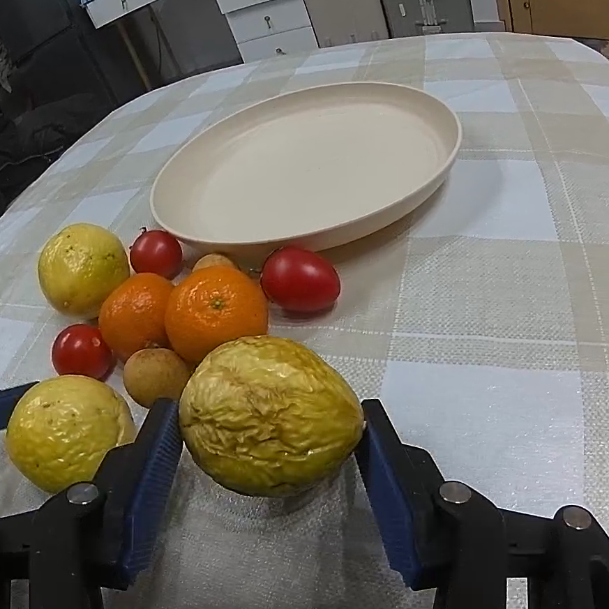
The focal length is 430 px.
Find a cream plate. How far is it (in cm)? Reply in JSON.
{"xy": [322, 165], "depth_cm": 26.0}
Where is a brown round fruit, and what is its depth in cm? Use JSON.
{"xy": [151, 373], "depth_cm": 15.9}
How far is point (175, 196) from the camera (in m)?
0.274
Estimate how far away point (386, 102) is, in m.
0.276
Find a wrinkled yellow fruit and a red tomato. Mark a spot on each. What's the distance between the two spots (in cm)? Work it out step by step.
Wrinkled yellow fruit: pixel (272, 420), depth ≈ 9.7 cm
Red tomato: pixel (303, 282), depth ≈ 17.1 cm
Difference across the image ≈ 3.9 cm
Depth difference = 17.1 - 9.7 = 7.4 cm
Distance = √(difference across the image² + depth difference²) = √(3.9² + 7.4²) = 8.4 cm
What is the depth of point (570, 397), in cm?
12.0
